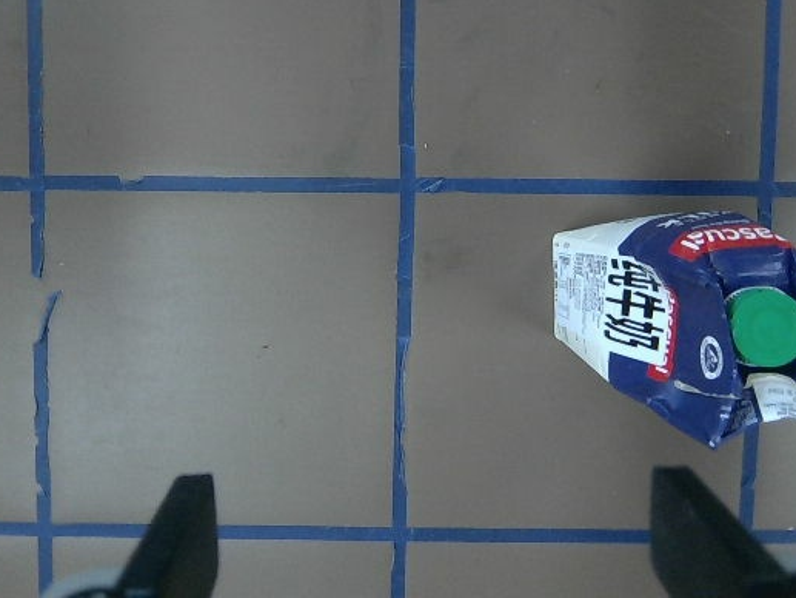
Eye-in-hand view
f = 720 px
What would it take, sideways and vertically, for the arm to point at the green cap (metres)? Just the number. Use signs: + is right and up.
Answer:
0.148, 0.002
